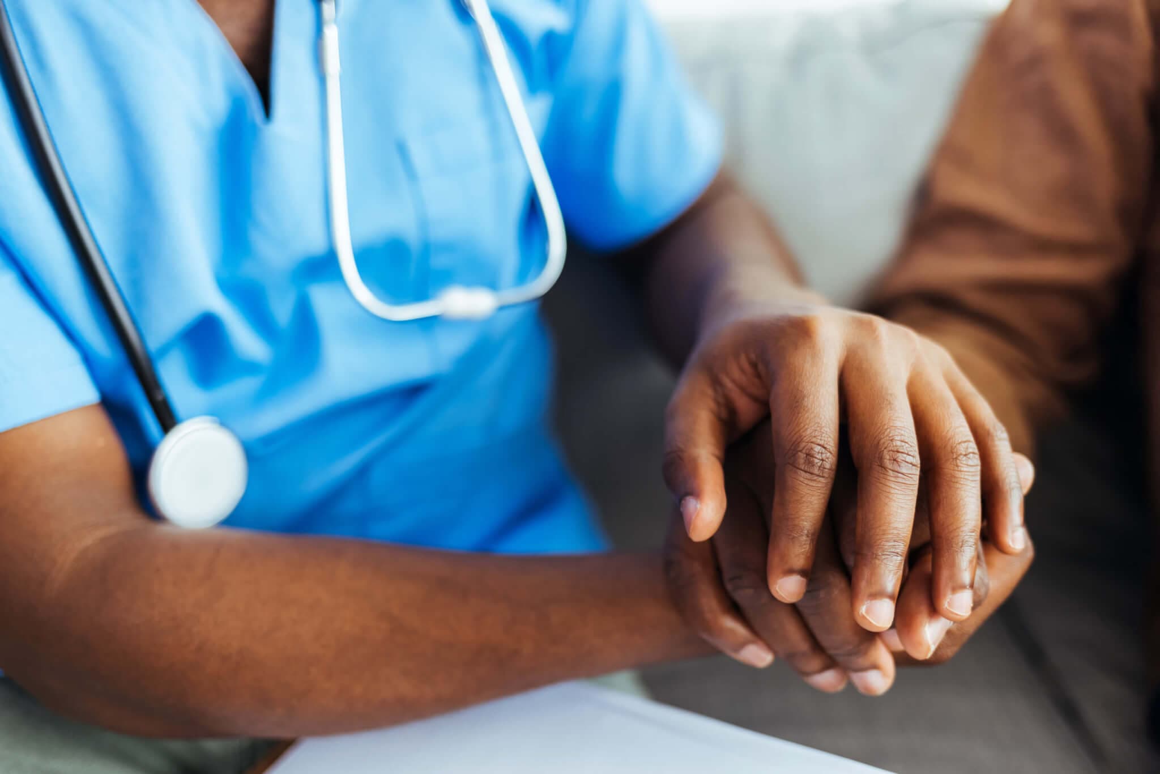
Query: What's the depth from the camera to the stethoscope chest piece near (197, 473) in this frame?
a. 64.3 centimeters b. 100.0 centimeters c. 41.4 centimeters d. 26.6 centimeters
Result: c. 41.4 centimeters
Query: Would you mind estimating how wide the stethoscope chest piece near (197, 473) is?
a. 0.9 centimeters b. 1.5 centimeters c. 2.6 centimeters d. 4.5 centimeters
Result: d. 4.5 centimeters
